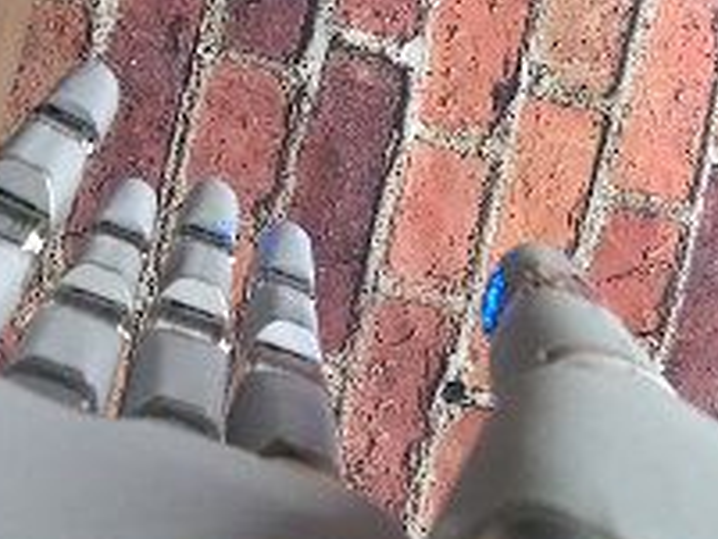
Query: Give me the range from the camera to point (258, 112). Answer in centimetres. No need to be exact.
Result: 51
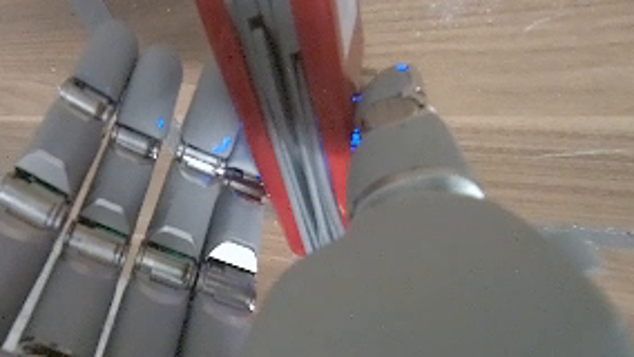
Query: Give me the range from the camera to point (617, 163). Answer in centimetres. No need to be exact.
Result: 24
